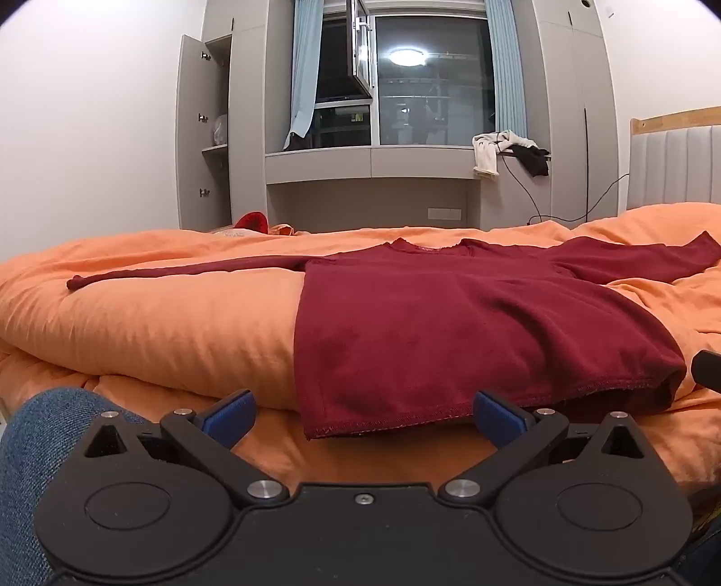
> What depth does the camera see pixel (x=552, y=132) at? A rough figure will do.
167 centimetres
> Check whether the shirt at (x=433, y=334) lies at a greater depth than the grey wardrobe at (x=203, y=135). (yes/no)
no
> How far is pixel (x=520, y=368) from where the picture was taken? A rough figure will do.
23 centimetres
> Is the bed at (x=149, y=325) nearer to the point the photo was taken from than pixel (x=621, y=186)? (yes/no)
yes
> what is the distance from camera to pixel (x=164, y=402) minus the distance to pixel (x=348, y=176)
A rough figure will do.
-169 centimetres
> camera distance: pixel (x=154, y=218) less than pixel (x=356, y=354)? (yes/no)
no
